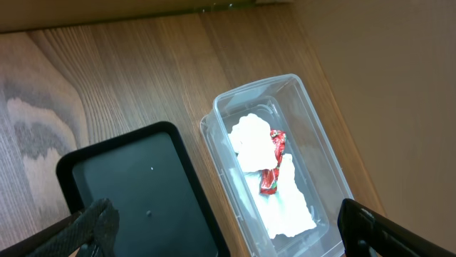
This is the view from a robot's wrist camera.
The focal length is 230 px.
Looking at this frame, how far are the fingertips from the black tray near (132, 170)? Measure in inches. Number only. 13.5
